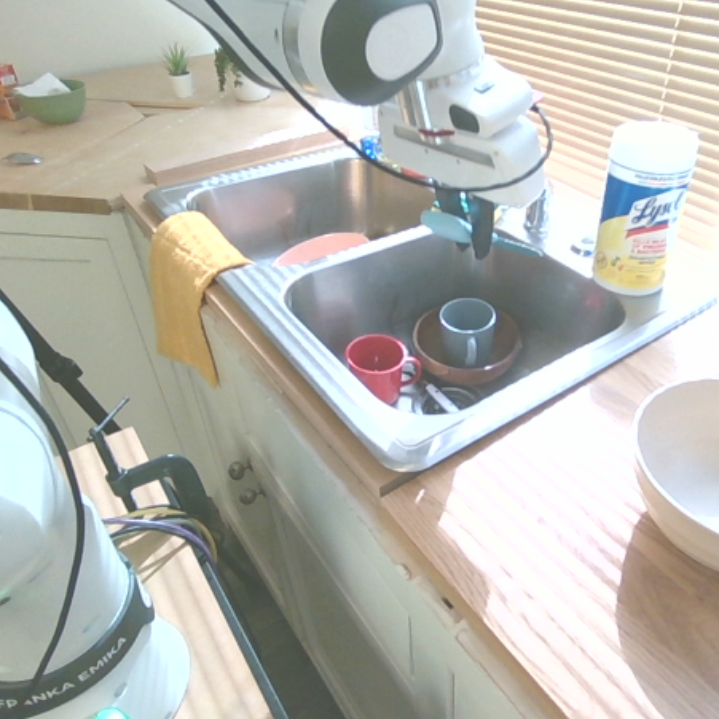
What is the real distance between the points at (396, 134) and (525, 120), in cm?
16.2
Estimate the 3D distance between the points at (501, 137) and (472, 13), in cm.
10.2
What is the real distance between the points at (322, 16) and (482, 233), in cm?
29.0
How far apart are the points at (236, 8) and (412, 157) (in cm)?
22.5
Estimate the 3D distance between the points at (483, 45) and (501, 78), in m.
0.033
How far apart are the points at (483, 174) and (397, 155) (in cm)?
13.2
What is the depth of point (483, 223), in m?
0.662
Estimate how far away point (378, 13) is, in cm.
43.0
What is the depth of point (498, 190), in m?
0.584
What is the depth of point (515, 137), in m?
0.539
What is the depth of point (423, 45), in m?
0.466
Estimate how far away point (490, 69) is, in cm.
54.8
